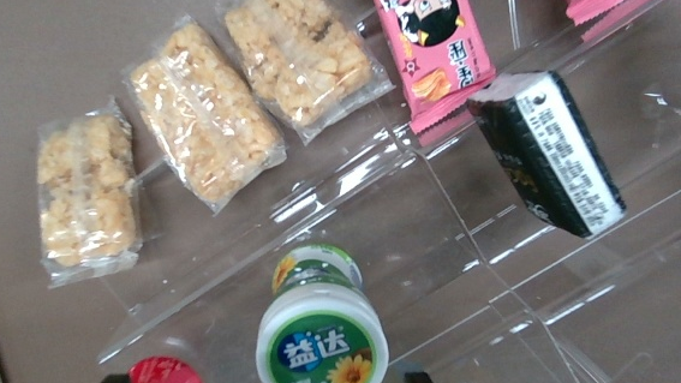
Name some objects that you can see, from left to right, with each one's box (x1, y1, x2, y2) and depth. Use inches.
1. wrapped rice crispy snack: [37, 104, 142, 287], 12.0 in
2. wrapped rice crispy snack: [129, 22, 286, 213], 11.7 in
3. black snack package: [468, 72, 626, 238], 7.6 in

